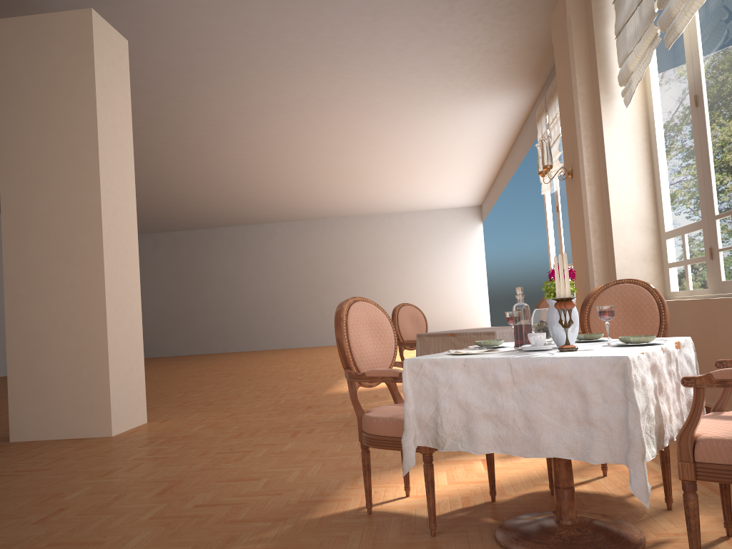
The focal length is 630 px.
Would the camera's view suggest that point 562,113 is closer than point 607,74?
No

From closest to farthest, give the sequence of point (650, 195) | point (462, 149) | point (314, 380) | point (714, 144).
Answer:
point (714, 144) < point (650, 195) < point (314, 380) < point (462, 149)

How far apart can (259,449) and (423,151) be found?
30.2 ft

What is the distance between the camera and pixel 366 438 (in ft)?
8.47

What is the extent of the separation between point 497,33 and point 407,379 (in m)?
6.22

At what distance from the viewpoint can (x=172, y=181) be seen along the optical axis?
535 inches

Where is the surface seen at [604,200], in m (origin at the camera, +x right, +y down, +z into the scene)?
(1.92, -0.66, 5.10)

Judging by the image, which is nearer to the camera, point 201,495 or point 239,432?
point 201,495

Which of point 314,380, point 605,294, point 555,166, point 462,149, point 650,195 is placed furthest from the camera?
point 462,149

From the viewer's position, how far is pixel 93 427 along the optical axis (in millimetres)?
5219

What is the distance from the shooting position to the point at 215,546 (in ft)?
7.95

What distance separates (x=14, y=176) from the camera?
5.39 meters

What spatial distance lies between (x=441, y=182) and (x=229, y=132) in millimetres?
6661

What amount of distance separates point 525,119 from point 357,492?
9072 millimetres

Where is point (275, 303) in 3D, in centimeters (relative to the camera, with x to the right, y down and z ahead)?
(-286, 67, 2004)

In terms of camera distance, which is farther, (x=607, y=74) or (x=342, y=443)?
(x=607, y=74)

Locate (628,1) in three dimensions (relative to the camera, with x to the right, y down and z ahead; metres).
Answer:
(1.93, -2.06, 4.65)

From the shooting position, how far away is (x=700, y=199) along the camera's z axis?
13.6ft

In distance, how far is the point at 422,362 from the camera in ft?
7.19

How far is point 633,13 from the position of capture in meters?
4.52

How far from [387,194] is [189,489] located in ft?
45.4

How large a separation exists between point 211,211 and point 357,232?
4717 millimetres

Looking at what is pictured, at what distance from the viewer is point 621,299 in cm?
302
